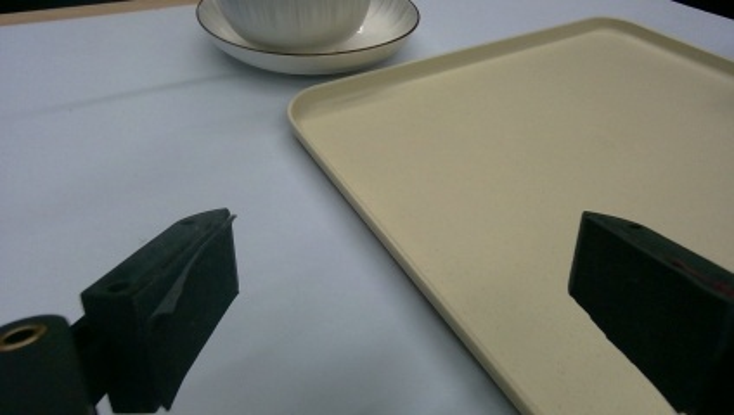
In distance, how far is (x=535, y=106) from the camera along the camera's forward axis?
28.3cm

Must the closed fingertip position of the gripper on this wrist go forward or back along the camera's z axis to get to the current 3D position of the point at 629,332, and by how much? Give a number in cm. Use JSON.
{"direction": "back", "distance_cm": 3.7}

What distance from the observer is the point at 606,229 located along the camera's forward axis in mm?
81

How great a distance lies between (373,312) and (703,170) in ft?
0.795

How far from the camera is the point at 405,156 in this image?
0.234 metres

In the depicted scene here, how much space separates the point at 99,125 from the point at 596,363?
11.93 inches

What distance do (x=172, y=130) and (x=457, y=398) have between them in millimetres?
224

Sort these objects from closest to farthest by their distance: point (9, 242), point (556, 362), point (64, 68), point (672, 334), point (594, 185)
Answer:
point (672, 334)
point (556, 362)
point (9, 242)
point (594, 185)
point (64, 68)

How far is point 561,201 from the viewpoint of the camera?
0.705ft

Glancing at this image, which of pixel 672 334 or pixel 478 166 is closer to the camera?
pixel 672 334

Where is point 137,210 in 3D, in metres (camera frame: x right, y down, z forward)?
(-0.120, 0.001, 0.195)

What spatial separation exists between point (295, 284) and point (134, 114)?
17.6 centimetres

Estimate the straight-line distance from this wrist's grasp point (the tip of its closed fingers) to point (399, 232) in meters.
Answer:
0.078

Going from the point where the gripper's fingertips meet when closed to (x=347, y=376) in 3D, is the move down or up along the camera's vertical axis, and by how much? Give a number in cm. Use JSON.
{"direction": "down", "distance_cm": 5.7}

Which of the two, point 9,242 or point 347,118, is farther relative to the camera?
point 347,118

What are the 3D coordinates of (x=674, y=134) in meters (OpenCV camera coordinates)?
(0.223, -0.054, 0.270)

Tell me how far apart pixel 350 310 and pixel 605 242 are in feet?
0.352

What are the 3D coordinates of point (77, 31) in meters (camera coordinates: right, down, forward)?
(-0.250, -0.152, 0.322)

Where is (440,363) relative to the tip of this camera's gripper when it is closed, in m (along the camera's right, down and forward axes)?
(0.020, 0.055, 0.035)

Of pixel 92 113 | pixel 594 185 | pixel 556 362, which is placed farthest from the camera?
pixel 92 113

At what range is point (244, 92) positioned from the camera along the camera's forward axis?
274 millimetres

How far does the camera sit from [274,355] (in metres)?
0.148

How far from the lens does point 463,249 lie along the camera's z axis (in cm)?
18.7

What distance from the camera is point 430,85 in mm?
293

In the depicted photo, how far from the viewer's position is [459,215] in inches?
7.98

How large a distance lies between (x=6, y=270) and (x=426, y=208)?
19.9 centimetres

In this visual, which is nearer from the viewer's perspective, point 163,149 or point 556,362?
point 556,362
